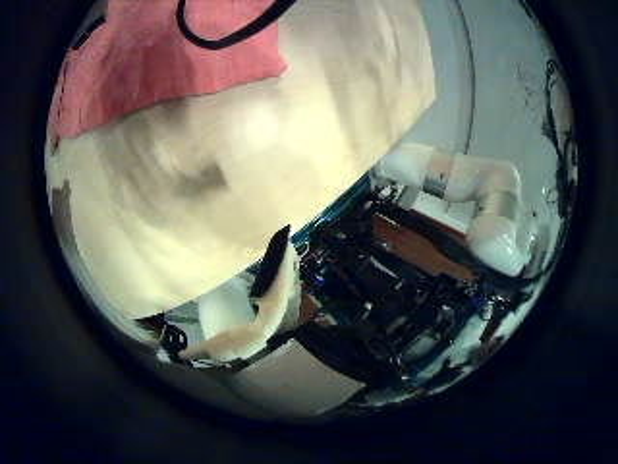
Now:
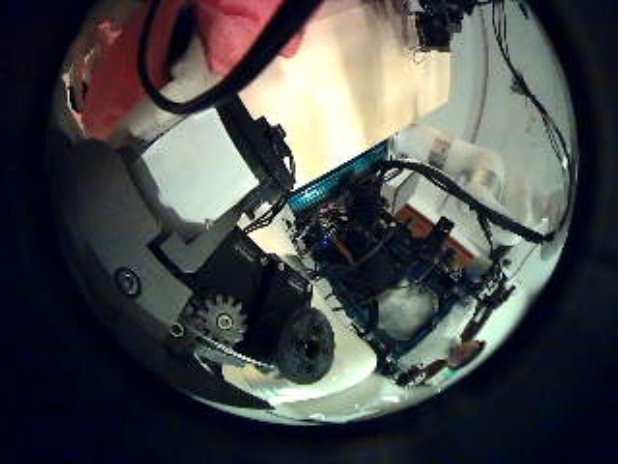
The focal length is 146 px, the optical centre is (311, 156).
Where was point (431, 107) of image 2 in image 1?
[415, 116]
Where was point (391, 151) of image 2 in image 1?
[375, 181]
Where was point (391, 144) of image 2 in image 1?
[373, 174]
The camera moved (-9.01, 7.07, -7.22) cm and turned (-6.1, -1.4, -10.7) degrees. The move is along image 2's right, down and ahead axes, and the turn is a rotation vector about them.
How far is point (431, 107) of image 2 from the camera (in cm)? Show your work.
Same point in image 1: (415, 116)
Lens distortion: too large to triangulate
Depth by eye ≈ 37.4 cm
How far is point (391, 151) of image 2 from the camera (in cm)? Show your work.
Same point in image 1: (375, 181)
Lens distortion: too large to triangulate
Depth by eye ≈ 41.6 cm
